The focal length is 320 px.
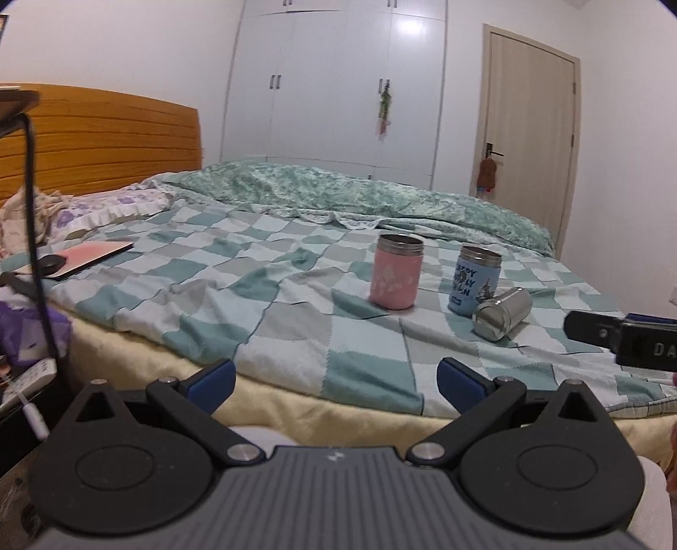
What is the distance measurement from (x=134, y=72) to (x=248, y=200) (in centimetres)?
110.3

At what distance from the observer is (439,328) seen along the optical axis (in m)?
0.442

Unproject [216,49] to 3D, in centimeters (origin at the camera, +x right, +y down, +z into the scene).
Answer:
(-92.0, -173.5, 177.6)

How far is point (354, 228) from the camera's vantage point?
1.049 m

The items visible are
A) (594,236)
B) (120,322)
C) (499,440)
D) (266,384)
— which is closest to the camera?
(499,440)

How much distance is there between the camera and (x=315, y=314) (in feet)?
1.409

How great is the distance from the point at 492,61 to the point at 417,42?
568 mm

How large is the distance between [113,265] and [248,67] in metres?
2.246

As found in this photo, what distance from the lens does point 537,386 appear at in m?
0.309

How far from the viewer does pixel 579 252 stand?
1821mm

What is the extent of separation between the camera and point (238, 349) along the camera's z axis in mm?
311

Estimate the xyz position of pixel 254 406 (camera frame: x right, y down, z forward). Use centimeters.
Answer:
(-8.1, 11.8, 27.6)

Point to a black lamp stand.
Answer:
[31, 211]

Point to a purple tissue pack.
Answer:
[30, 334]

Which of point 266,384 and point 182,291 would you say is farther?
point 182,291

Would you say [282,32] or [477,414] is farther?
[282,32]

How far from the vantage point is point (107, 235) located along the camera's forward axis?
0.714 m

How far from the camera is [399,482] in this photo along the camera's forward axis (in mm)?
51

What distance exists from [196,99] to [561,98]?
8.872ft
